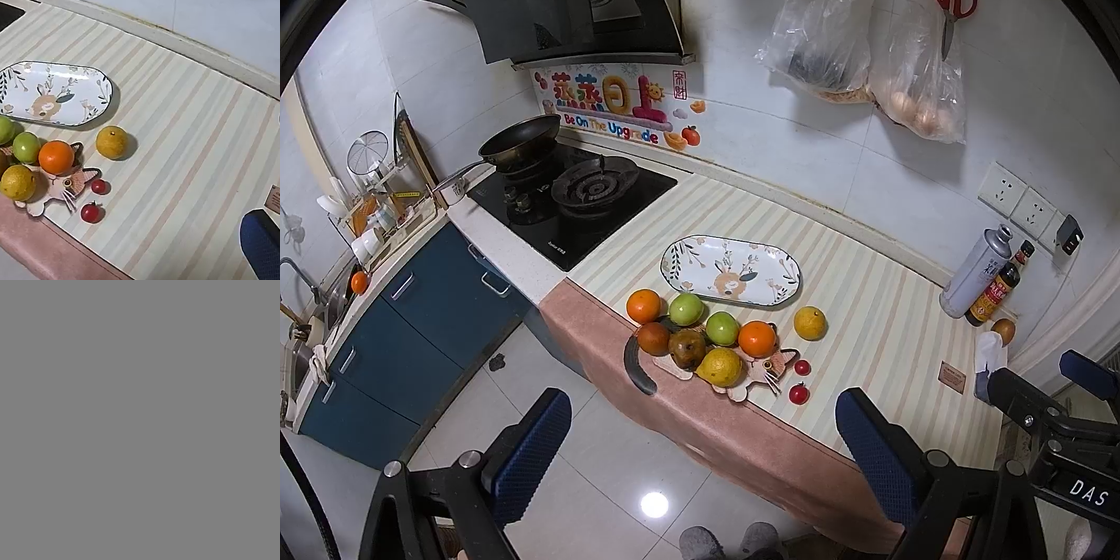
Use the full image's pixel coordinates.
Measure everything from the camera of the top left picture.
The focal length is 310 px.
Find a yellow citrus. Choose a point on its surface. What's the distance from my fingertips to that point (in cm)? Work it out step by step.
Where the fingertips would meet: at (114, 209), depth: about 12.9 cm
Yellow citrus: at (112, 142), depth: about 52.9 cm
Forward = object depth - fingertip depth = 52.9 - 12.9 = 40.0 cm
Right of the fingertips: about 0.0 cm
Down from the fingertips: about -0.4 cm
Distance = sqrt(forward^2 + right^2 + down^2) = sqrt(40.0^2 + 0.0^2 + (-0.4)^2) = 40.0 cm
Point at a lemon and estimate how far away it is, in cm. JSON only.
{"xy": [17, 183], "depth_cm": 48.7}
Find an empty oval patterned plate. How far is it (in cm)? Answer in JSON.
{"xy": [51, 94], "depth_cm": 65.5}
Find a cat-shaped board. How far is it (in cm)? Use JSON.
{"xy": [60, 186], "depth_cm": 53.9}
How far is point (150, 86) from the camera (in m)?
0.664
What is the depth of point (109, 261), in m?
0.458
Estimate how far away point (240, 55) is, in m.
0.628
